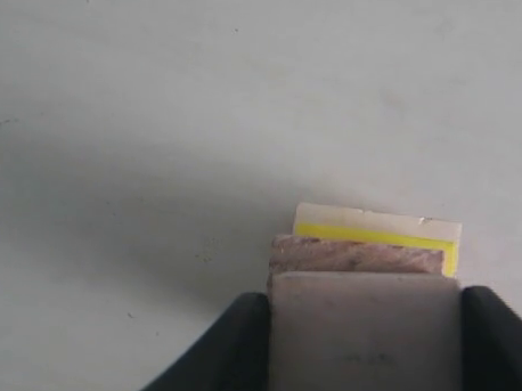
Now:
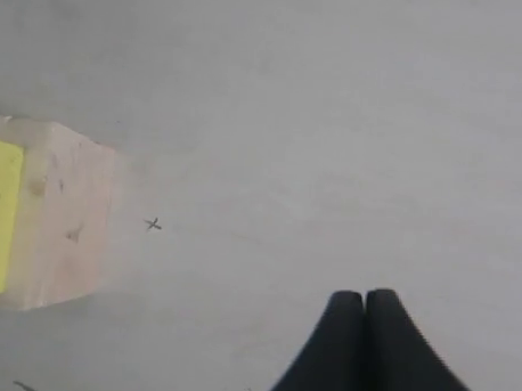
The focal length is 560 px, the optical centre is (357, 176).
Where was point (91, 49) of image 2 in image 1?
[417, 135]
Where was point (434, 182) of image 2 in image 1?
out of view
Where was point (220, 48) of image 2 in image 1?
out of view
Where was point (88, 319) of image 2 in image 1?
hidden
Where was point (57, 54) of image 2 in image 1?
[387, 140]
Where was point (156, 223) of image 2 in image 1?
hidden
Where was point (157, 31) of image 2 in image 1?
[474, 117]
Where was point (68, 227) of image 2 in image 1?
hidden
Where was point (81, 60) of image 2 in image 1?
[408, 146]
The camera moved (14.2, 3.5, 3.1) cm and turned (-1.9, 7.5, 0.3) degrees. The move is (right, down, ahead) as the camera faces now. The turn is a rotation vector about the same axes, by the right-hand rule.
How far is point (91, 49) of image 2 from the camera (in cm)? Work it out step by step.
Same point in image 1: (417, 135)
Lens distortion: small
Without the rotation = (417, 135) rotated by (1.9, -7.5, -0.3) degrees = (343, 116)
Parallax in x = 343 - 91 = 252 px
Pixels from centre = 343 - 357 = -14 px
Depth = (focal length × move right - pixels from centre × move ahead) / parallax = (560 × 14.2 - (-14) × 3.1) / 252 = (7952 - (-43.4)) / 252 = 7995.4 / 252 = 31.7 cm
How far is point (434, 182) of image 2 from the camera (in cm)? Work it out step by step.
Same point in image 1: out of view, so can't triangulate
Depth by eye ≈ 33.1 cm
